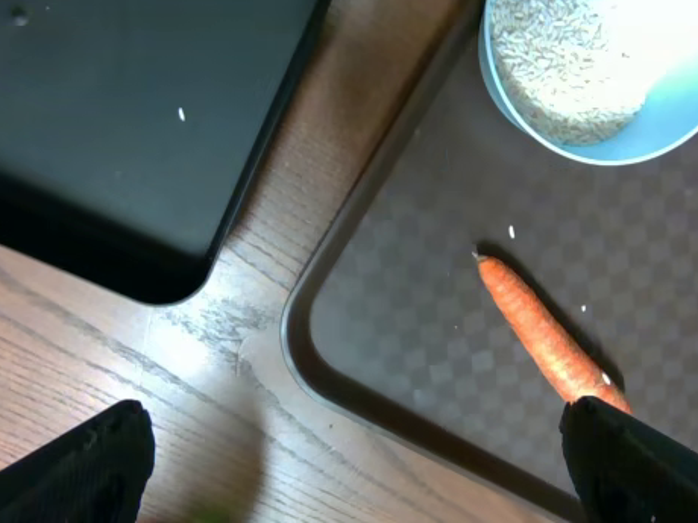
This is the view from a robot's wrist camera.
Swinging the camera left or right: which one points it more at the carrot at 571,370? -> right
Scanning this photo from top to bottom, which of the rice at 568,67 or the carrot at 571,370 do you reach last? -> the carrot
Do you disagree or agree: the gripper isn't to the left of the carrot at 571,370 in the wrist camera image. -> disagree
